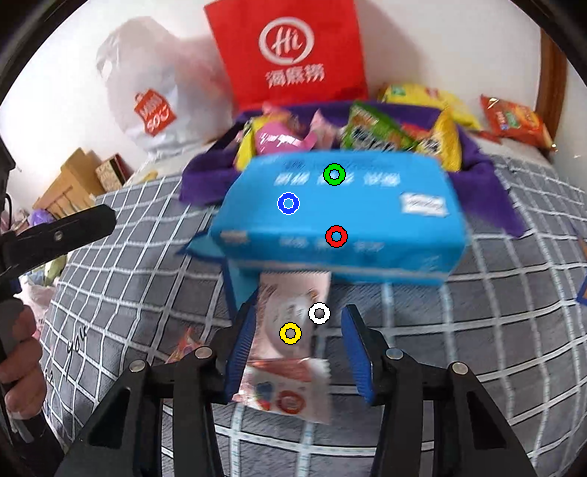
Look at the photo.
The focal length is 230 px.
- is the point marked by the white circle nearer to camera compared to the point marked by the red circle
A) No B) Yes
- A
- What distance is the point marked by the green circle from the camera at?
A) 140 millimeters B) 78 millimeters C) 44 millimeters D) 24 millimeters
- A
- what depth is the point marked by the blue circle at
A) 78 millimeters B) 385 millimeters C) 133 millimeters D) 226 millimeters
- C
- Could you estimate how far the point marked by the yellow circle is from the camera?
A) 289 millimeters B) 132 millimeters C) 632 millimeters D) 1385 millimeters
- B
